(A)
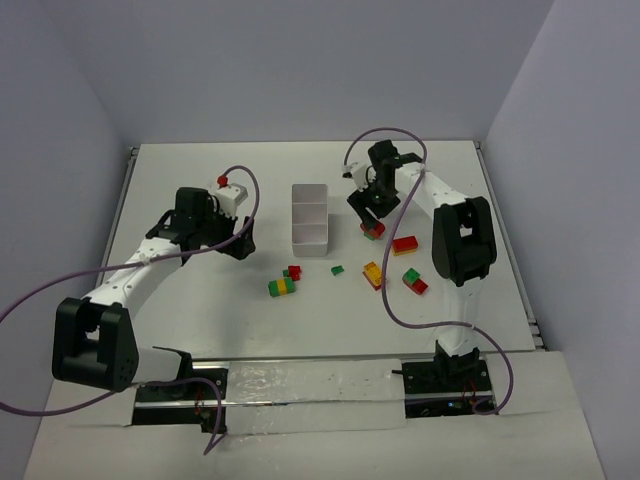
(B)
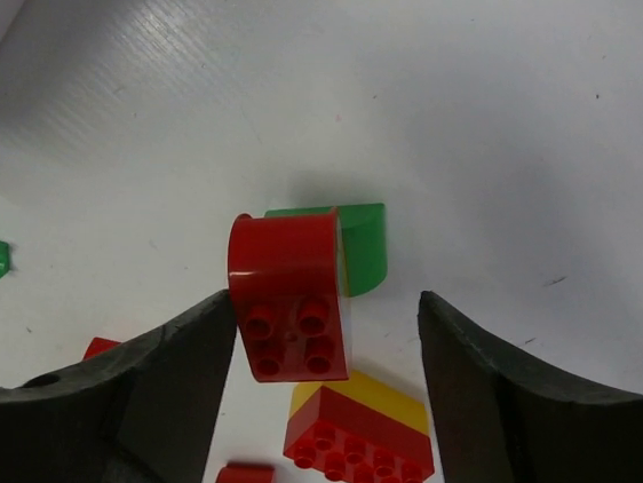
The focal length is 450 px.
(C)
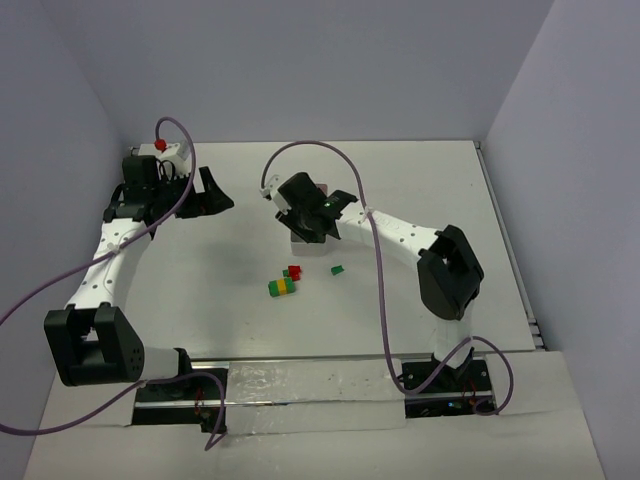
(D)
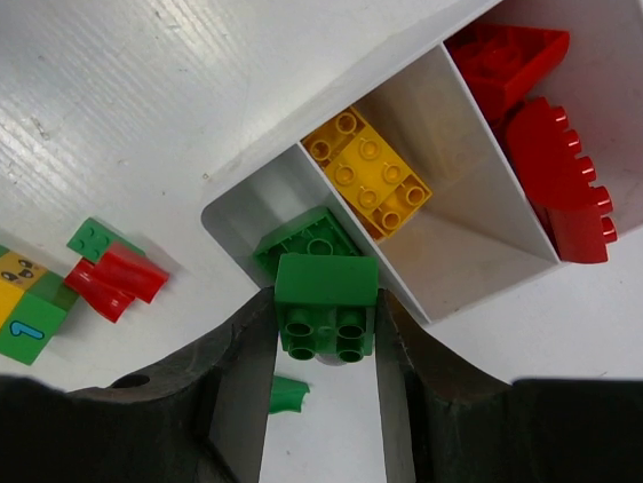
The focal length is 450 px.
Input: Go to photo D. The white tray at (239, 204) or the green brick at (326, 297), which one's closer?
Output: The green brick.
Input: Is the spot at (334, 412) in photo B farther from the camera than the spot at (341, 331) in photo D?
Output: Yes.
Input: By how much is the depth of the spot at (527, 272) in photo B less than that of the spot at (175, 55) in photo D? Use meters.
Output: 0.034 m.
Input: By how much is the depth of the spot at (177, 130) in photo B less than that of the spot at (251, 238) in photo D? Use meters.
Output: 0.076 m.
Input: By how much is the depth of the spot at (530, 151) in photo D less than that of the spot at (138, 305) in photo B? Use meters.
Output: 0.050 m.
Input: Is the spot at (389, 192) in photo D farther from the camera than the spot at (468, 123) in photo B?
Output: Yes.
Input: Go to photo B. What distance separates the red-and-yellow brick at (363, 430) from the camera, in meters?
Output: Approximately 0.198 m.
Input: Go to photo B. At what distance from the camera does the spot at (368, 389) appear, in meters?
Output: Approximately 0.218 m.
